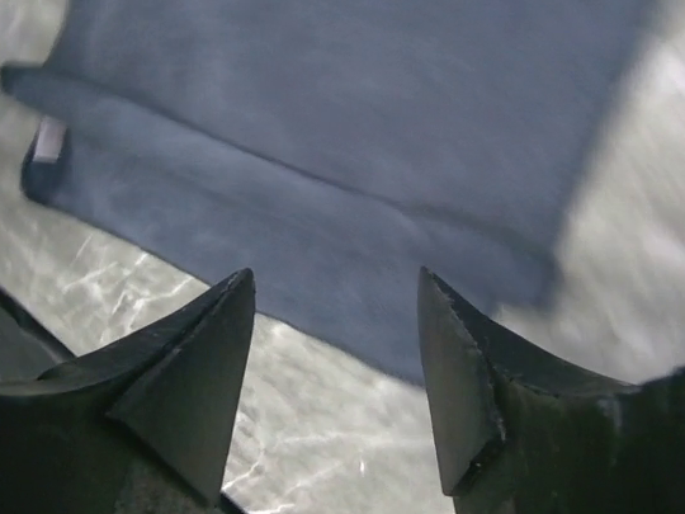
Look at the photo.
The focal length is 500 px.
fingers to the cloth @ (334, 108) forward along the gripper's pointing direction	0.12 m
